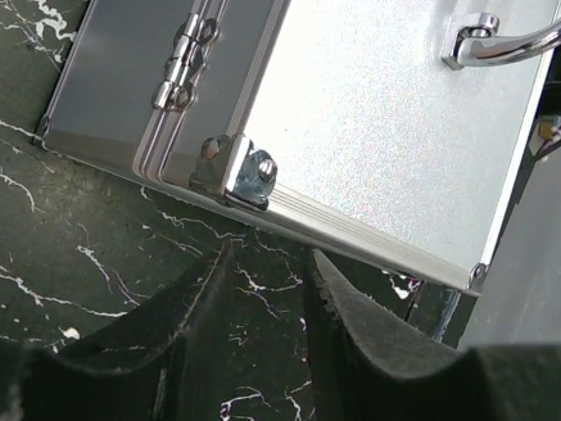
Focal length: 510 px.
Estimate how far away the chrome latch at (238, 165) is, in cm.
13.9
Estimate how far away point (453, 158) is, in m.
0.20
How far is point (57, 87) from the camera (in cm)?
24.5
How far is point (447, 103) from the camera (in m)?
0.19
